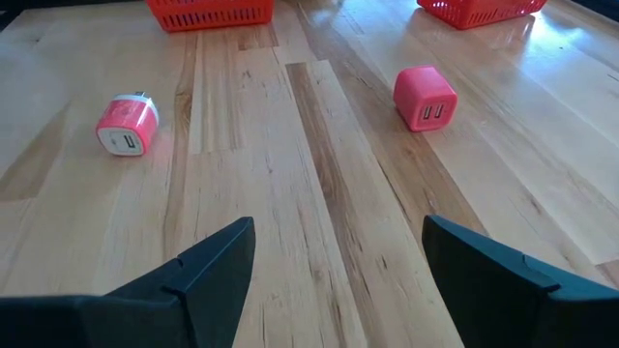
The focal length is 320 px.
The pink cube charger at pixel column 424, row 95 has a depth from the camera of 22.0 centimeters.
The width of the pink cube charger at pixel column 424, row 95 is 3.9 centimeters.
